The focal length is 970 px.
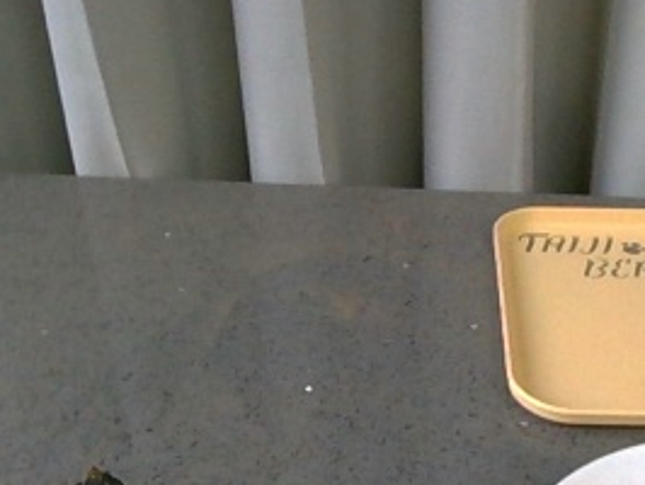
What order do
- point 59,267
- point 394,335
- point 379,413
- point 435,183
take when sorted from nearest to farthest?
point 379,413 → point 394,335 → point 59,267 → point 435,183

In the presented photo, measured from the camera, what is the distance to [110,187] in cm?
76.0

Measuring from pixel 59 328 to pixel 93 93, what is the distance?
7.43 inches

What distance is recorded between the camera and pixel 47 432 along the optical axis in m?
0.500

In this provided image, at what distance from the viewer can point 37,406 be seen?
0.521 meters

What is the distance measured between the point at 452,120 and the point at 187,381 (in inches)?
10.97

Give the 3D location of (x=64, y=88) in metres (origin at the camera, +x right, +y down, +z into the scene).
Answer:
(-0.179, -0.107, 0.708)

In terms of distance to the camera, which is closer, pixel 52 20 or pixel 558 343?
pixel 558 343

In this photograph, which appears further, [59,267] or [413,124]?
[413,124]

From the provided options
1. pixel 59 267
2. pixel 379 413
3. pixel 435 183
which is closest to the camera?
pixel 379 413

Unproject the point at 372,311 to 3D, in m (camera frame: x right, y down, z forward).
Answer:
(0.031, 0.042, 0.587)

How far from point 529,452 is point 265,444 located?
0.131m

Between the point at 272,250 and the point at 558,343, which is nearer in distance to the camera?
the point at 558,343

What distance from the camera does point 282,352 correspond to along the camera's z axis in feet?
1.811

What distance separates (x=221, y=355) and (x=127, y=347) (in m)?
0.056

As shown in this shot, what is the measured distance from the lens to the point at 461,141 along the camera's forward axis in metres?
0.693

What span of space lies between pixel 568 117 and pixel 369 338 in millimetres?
260

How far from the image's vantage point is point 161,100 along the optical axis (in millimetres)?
725

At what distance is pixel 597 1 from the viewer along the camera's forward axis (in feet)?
2.179

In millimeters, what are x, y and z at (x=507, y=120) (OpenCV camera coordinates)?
(131, -86, 677)

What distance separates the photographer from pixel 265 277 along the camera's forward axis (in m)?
0.630

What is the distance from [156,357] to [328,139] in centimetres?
23.1

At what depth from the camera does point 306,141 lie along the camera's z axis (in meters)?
0.703
